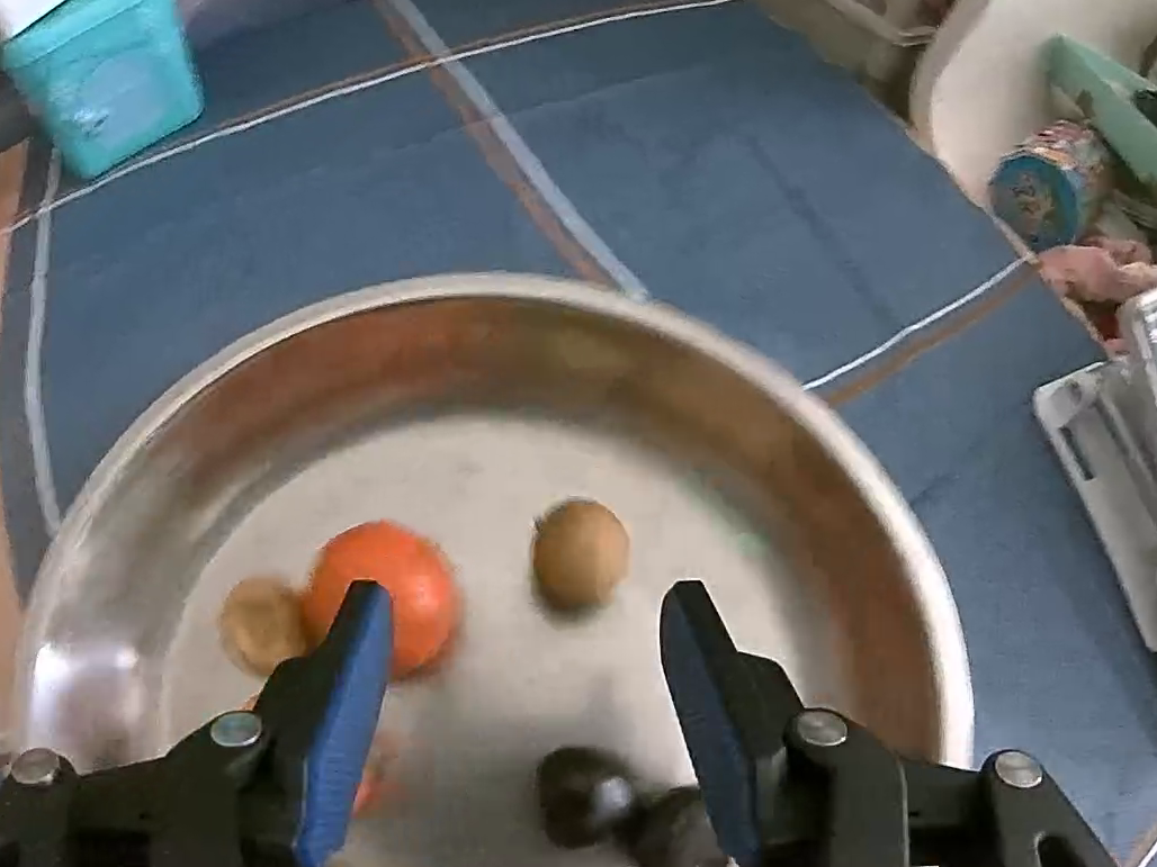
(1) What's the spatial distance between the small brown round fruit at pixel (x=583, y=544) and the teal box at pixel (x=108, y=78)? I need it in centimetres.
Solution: 26.9 cm
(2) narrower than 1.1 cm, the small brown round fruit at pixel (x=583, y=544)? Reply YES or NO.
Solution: NO
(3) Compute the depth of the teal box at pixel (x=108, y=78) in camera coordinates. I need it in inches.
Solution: 9.1 in
